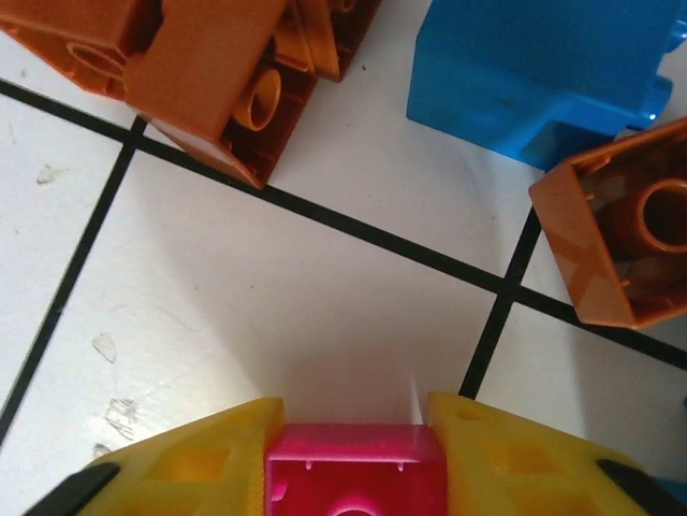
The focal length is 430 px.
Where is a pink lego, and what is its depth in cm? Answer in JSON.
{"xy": [325, 470], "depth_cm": 8.7}
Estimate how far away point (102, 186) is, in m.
0.107
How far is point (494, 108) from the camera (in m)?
0.081
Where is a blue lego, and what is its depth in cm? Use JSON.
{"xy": [538, 81], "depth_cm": 6.9}
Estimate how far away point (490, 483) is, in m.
0.057
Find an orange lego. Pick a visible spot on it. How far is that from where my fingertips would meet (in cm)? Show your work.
Where the fingertips would meet: pixel (352, 419), depth ≈ 9.3 cm
Orange lego: pixel (612, 204), depth ≈ 8.0 cm
Ahead = object depth - fingertip depth = 8.0 - 9.3 = -1.3 cm
Right of the fingertips ≈ 4.9 cm
Down from the fingertips ≈ -4.5 cm
Straight-line distance = √(ahead² + right² + down²) = √((-1.3)² + 4.9² + (-4.5)²) = 6.8 cm
